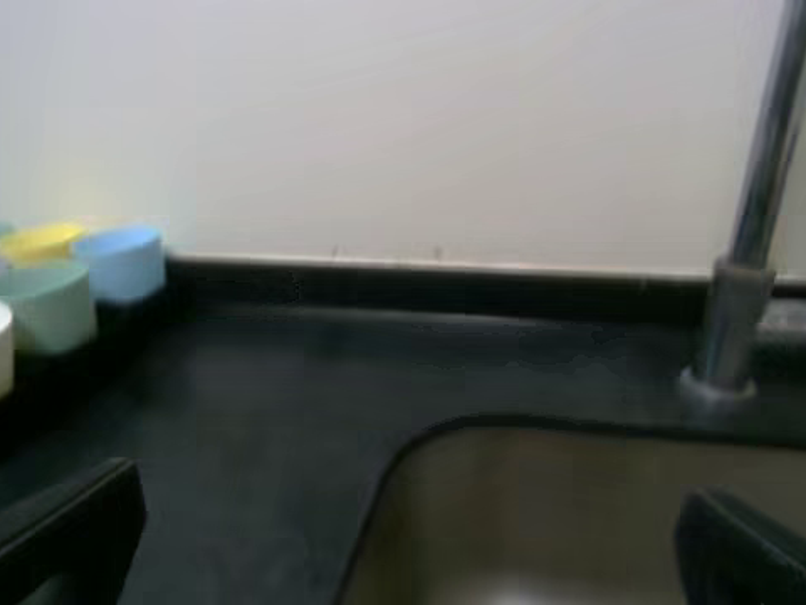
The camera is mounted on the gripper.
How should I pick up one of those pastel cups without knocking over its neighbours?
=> Grip the rim gently, lift straight up
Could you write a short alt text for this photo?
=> Pastel cups sit on a dark countertop beside a sink with a metal faucet.
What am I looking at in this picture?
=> It's a slightly blurry view of a dark counter with a sink and metal pipe-like faucet on the right, a few pastel cups on the left, and a pale wall behind.
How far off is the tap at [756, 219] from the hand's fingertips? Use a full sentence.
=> The tap at [756, 219] is located 328 mm from the end effector's fingertips.
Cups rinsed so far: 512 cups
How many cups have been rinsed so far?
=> 512 cups
